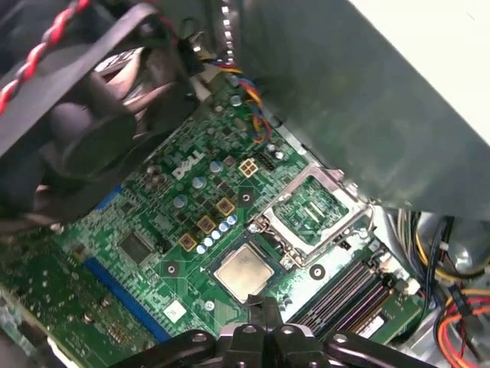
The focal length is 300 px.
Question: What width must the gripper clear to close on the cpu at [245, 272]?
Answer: 36 millimeters

